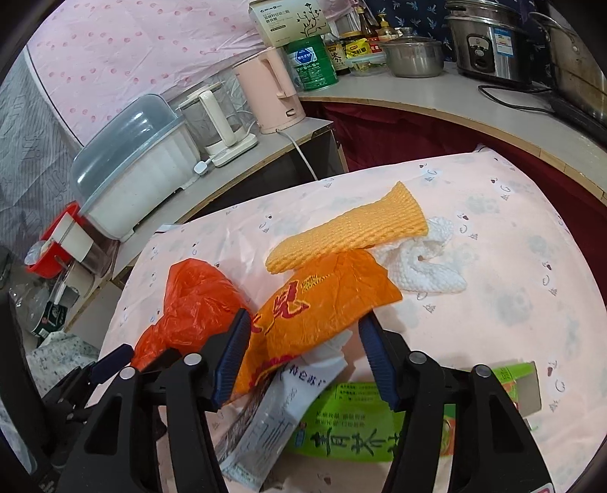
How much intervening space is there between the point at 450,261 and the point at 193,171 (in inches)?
24.67

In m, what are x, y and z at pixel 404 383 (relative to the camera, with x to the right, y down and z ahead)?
(0.034, 0.044, 0.067)

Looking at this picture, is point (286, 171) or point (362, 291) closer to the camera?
point (362, 291)

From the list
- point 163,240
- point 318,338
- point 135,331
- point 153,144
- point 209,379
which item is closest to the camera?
point 209,379

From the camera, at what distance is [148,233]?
0.502 metres

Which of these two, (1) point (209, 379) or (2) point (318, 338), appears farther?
(2) point (318, 338)

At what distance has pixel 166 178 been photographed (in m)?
0.524

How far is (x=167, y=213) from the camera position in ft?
1.720

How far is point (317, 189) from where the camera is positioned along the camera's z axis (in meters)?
0.297

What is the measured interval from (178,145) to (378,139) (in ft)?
1.738

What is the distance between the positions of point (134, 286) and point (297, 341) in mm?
383

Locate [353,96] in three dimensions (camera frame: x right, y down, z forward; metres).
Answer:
(0.112, -0.372, 0.451)

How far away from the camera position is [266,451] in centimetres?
9.3

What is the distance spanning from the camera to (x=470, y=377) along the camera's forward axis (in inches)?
2.41

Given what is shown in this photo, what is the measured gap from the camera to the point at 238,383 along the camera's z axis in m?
0.119

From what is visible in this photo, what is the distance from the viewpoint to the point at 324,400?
12.5cm

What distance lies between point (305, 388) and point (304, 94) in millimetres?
769
